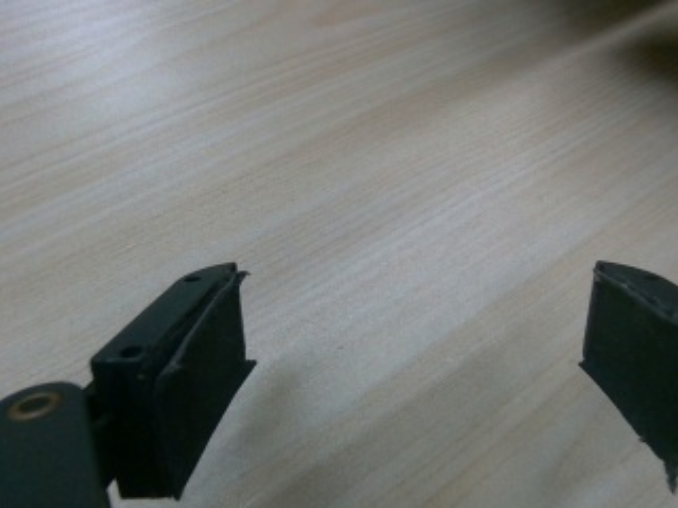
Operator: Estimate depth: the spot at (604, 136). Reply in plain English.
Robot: Somewhere near 15.6 centimetres.
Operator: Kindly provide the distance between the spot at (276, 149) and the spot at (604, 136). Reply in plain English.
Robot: approx 11.6 centimetres
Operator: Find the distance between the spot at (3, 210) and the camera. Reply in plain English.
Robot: Looks like 14.0 centimetres.
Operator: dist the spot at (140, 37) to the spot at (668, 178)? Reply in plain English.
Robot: My estimate is 19.8 centimetres.
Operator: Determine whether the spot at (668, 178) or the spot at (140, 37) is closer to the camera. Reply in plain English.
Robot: The spot at (668, 178).
